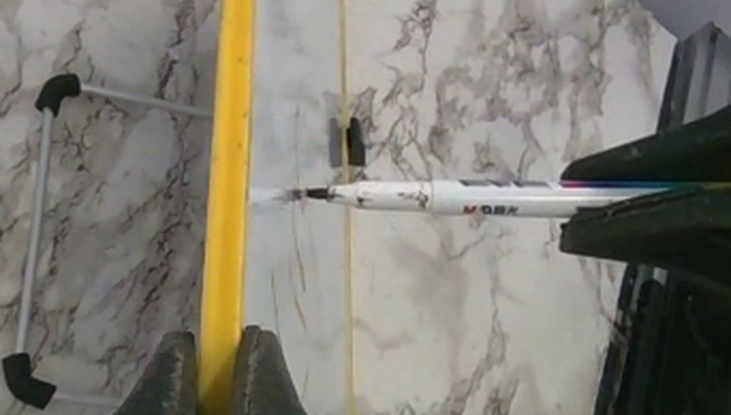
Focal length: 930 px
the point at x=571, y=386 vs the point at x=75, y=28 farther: the point at x=571, y=386
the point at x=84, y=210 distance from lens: 40.6 cm
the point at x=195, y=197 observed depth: 44.6 cm
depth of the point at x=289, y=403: 10.8 cm
